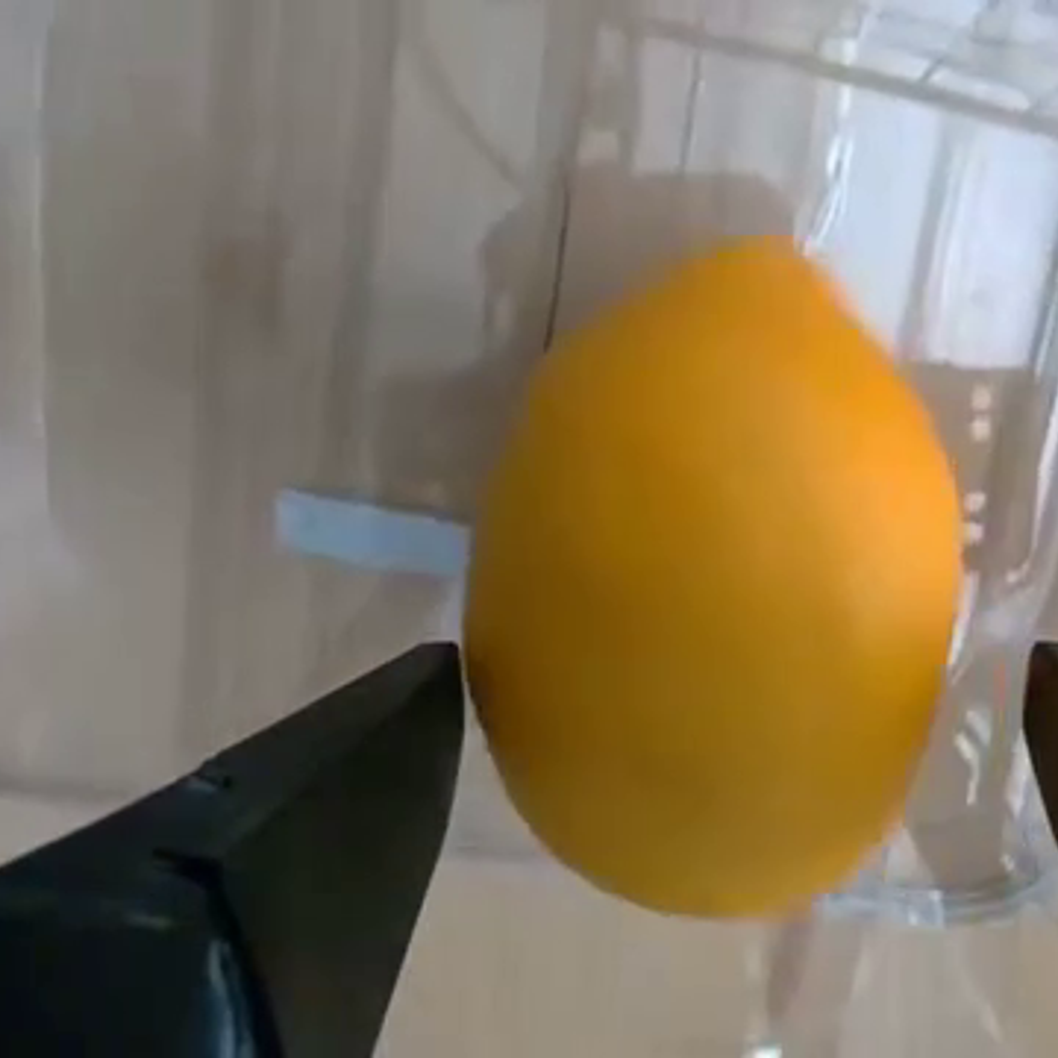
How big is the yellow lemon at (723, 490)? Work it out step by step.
True size: about 8.4 cm
Edges: (681, 912), (749, 236)
Size in the image = sqrt((749 - 681)^2 + (912 - 236)^2) = 679 px
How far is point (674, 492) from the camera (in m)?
0.098
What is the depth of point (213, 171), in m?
0.140
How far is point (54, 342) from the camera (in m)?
0.146
